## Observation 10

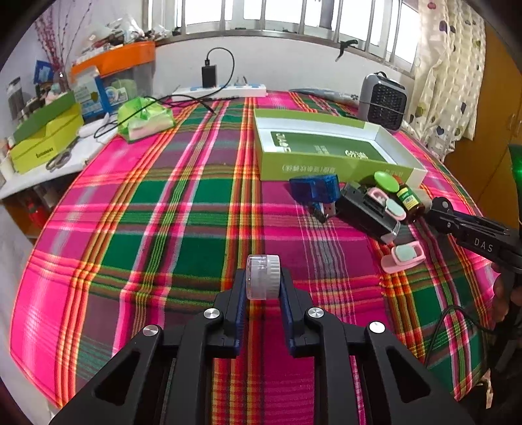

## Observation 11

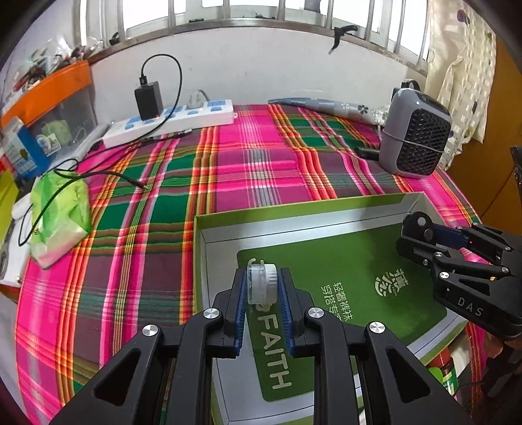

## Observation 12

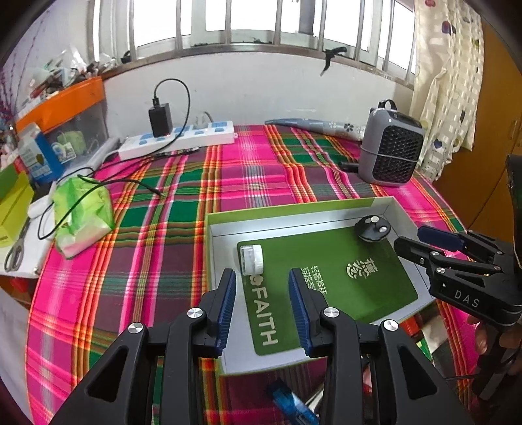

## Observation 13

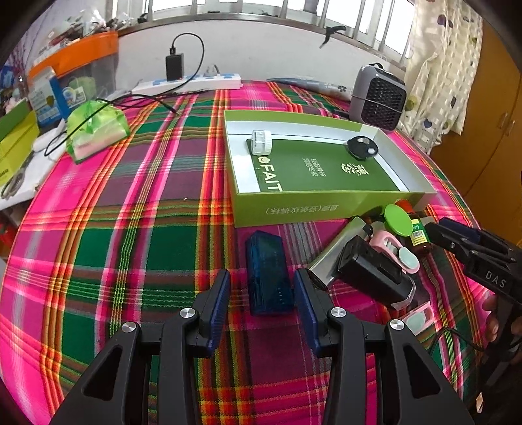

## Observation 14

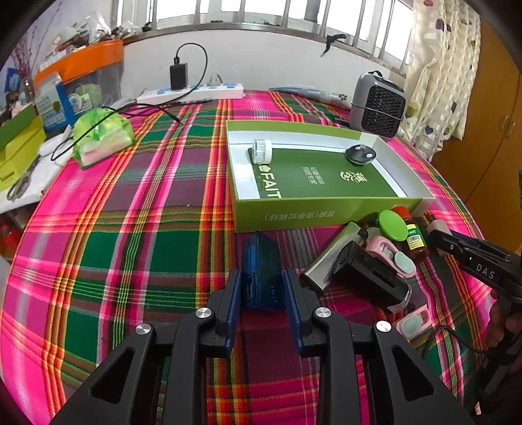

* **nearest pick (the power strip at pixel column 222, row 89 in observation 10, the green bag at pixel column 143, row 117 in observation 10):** The green bag
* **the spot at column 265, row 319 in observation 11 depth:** 12.6 cm
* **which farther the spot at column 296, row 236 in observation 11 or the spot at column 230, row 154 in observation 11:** The spot at column 230, row 154 in observation 11
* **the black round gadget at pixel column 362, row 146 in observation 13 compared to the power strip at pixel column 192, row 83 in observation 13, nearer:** The black round gadget
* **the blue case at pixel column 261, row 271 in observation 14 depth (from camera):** 11.4 cm
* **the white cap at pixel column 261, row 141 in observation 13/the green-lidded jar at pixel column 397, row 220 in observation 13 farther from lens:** The white cap
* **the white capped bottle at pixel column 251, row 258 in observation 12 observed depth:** 17.1 cm
